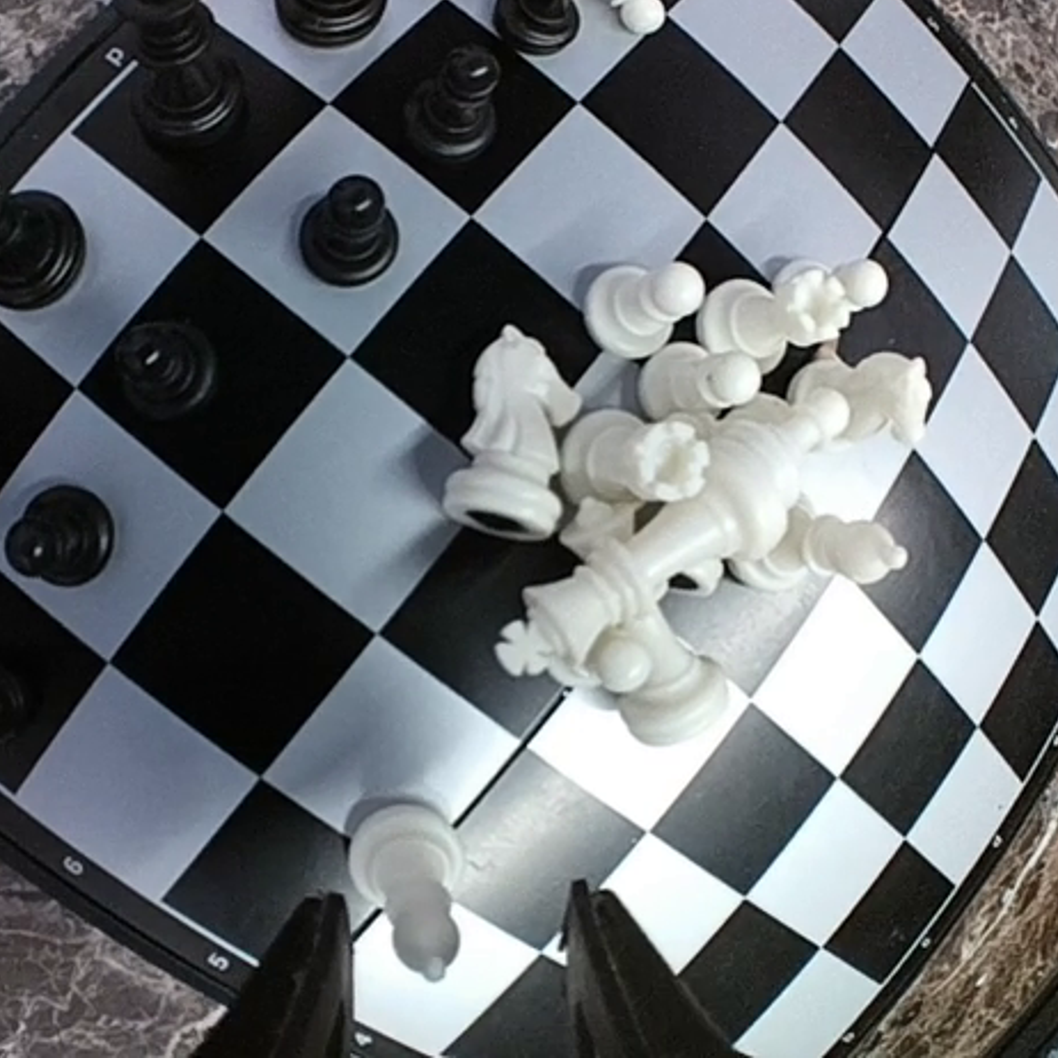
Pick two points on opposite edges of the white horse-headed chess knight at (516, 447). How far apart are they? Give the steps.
Real span ≈ 3.1 cm
Edges: (495, 535), (541, 344)
Span in the image = √((541 − 495)² + (535 − 344)²) = 196 px
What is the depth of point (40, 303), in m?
0.11
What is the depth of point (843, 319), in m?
0.11
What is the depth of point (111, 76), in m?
0.11
